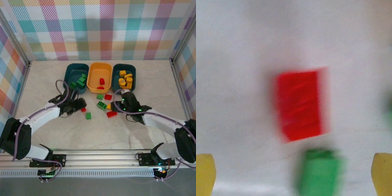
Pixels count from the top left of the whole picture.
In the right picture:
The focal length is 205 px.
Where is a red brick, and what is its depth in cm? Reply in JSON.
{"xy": [300, 105], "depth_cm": 14.2}
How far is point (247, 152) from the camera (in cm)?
15.2
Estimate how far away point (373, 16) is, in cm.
18.6
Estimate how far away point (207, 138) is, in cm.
14.1
